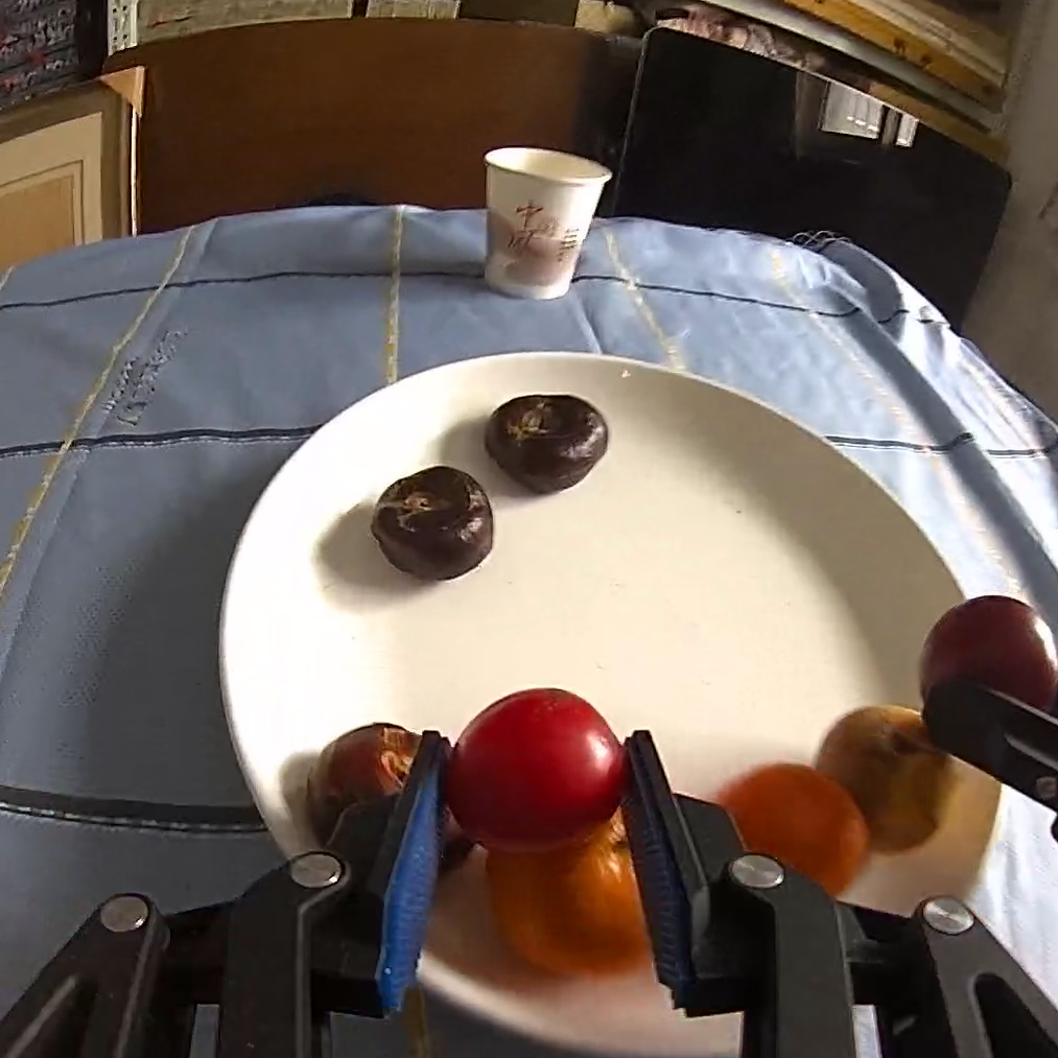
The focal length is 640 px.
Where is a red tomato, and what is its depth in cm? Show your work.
Position in the image: (534, 774)
Opposite edges: (448, 769), (624, 769)
Size in pixels = 624 - 448 = 176 px
True size: about 3.2 cm
Distance from the camera = focal length * true size / size in pixels = 640 * 3.2 / 176 = 11.6 cm
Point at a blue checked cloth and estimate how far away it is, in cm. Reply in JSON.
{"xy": [47, 581], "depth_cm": 19.1}
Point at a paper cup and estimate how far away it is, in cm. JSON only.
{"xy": [540, 194], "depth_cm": 31.0}
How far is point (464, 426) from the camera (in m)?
0.241
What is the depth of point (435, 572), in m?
0.205
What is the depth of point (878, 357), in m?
0.408
